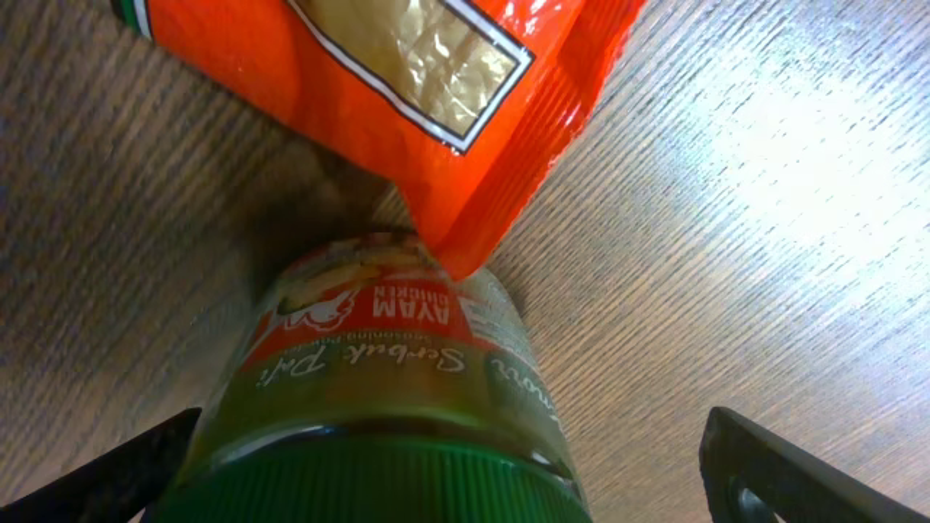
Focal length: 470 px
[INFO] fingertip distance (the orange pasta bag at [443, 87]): 66 mm
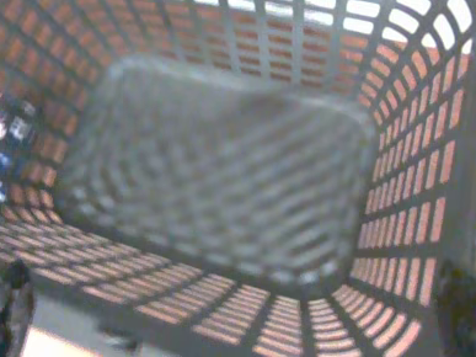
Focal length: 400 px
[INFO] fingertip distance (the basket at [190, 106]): 417 mm
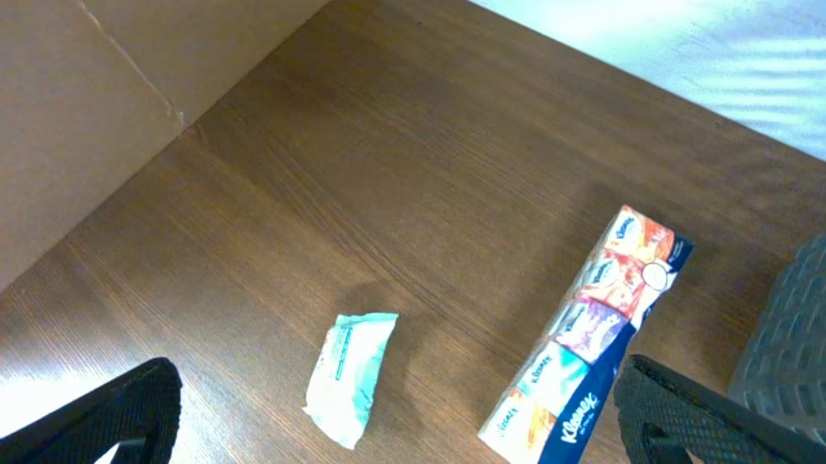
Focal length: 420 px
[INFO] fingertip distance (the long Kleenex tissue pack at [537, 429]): 301 mm
